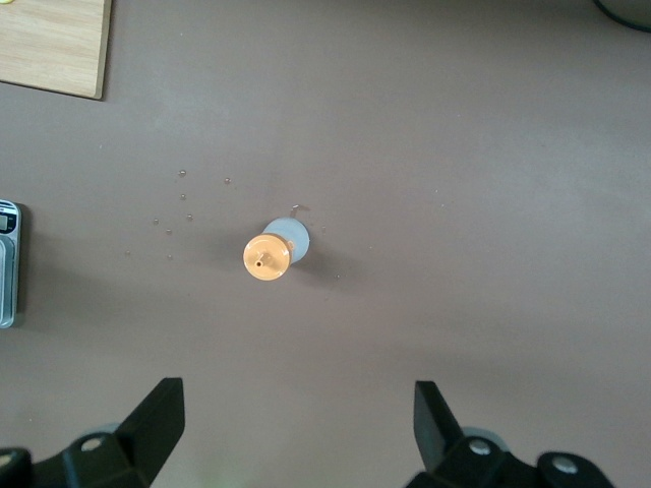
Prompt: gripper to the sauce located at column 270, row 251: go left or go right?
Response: Left

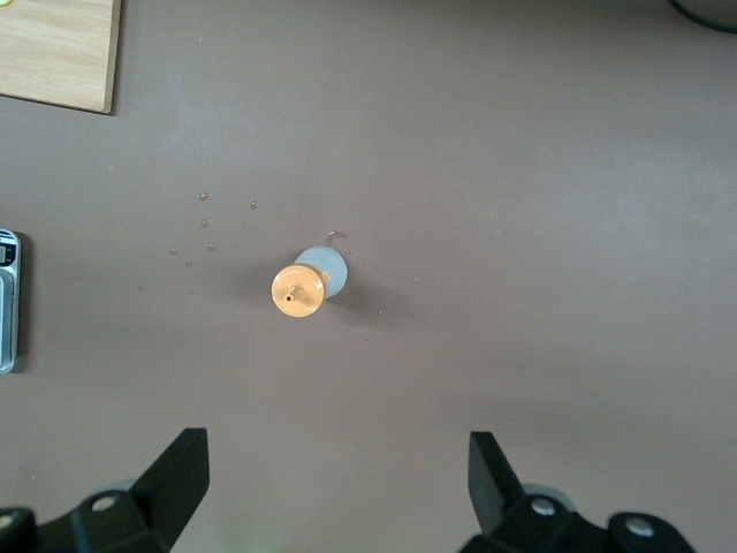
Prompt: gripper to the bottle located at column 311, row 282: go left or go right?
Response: Left

